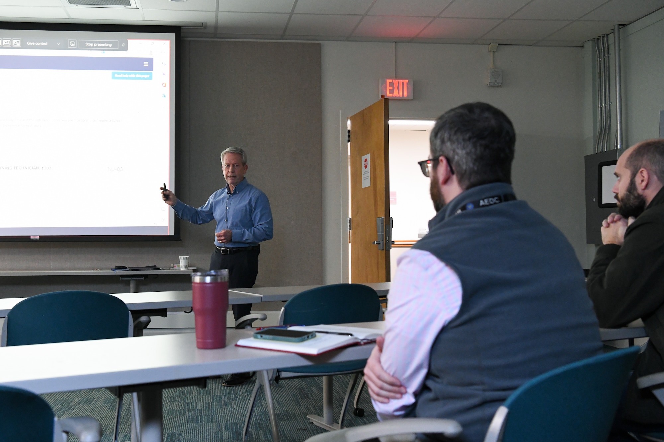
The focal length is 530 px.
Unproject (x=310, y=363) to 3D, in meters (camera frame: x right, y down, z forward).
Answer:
(-0.05, 0.31, 1.17)

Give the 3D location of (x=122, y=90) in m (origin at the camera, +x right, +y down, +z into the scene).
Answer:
(-1.86, -1.15, 4.73)

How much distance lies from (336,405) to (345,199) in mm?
2611

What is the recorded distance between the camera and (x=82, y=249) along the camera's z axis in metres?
4.83

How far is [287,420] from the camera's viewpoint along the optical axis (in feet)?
9.11

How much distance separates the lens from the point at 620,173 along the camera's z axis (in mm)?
1849

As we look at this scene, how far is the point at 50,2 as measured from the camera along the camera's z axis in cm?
431

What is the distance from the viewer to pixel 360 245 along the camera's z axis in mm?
5059

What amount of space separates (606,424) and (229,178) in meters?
3.27

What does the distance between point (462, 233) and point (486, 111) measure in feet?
0.93

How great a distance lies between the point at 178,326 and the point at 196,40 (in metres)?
2.71

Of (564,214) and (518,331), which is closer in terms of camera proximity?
(518,331)

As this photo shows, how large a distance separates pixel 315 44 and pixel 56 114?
96.9 inches

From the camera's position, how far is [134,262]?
492 cm

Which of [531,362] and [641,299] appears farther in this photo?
[641,299]

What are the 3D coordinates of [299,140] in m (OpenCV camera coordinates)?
(-0.32, -0.78, 5.22)

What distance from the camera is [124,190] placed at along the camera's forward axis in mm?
4715

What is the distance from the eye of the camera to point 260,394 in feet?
10.6

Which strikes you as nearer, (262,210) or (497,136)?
(497,136)

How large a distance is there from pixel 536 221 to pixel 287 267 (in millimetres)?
4281

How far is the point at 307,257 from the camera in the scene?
17.2 ft

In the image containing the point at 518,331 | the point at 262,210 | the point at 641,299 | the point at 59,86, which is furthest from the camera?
the point at 59,86

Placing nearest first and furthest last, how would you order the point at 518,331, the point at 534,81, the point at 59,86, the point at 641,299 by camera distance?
the point at 518,331
the point at 641,299
the point at 59,86
the point at 534,81
